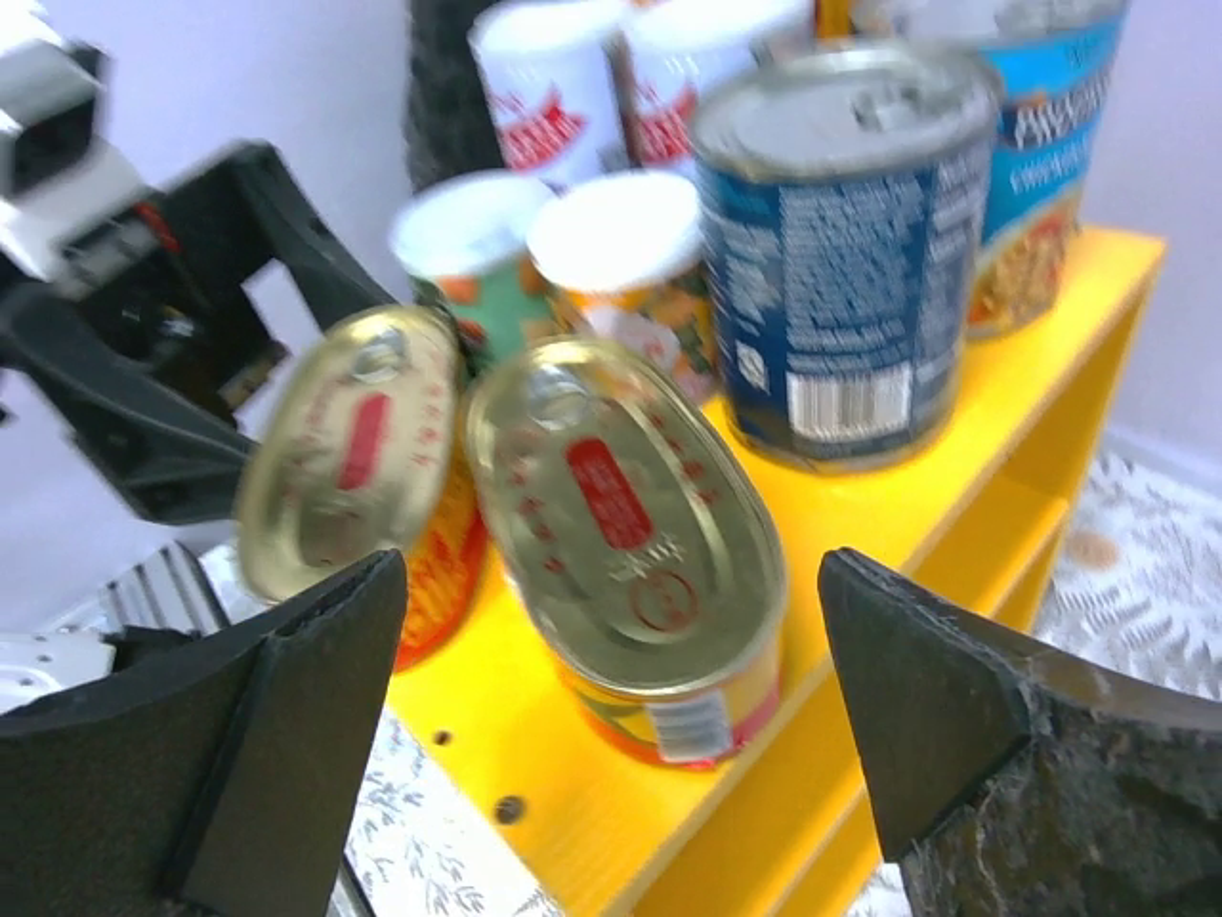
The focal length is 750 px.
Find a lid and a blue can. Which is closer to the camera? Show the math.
Lid: at (634, 533), depth ≈ 20.5 cm
Blue can: at (842, 161), depth ≈ 18.5 cm
Comparison: 18.5 < 20.5
Answer: blue can
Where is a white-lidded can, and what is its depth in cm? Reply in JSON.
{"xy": [541, 52], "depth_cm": 27.4}
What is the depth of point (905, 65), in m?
0.219
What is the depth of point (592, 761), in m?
0.202
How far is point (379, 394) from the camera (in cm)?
26.9
